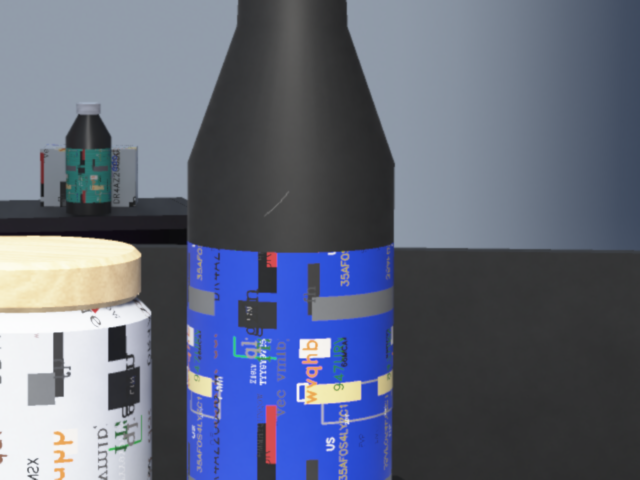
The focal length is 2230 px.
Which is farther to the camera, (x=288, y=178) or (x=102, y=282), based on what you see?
(x=102, y=282)

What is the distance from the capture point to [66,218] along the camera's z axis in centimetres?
270.4

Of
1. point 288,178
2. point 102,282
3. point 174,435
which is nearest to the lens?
point 288,178

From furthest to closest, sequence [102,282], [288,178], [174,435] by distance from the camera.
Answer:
[174,435], [102,282], [288,178]

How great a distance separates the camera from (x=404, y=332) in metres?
1.759

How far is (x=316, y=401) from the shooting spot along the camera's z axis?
62.5cm

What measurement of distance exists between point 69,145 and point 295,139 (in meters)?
2.134

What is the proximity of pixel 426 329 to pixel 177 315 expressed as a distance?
0.647 feet

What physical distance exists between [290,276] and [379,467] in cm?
6.5

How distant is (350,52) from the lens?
2.082 ft

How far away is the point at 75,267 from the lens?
2.145 feet

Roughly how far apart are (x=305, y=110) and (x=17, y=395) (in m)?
0.120

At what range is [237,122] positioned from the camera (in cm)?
62.4

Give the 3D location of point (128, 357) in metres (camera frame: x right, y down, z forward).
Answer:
(-0.057, 0.035, 0.667)

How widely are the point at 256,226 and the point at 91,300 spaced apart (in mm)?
66

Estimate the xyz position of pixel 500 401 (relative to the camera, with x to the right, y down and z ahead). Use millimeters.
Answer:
(143, 128, 1763)

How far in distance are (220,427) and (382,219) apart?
0.075 m

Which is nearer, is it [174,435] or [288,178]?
[288,178]

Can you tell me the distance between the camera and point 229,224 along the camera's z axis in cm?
62.3

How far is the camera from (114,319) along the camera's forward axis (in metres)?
0.663

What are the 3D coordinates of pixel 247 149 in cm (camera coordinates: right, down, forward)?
(-2.0, -2.5, 62.0)

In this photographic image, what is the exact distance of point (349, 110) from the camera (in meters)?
0.627
